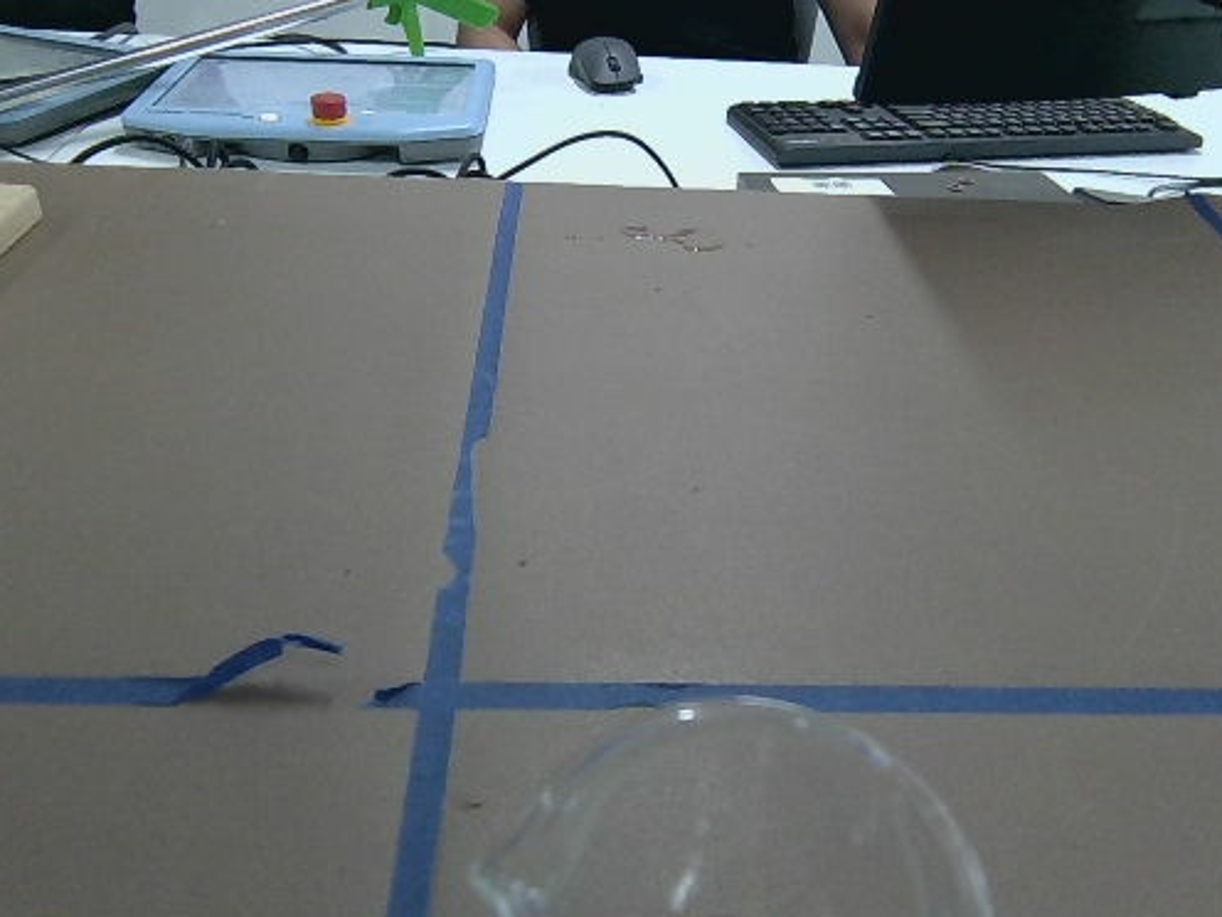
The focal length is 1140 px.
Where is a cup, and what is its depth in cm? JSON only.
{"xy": [740, 864], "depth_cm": 26.7}
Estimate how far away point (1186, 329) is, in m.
0.541
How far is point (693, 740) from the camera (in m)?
0.297
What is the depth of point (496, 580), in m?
0.358
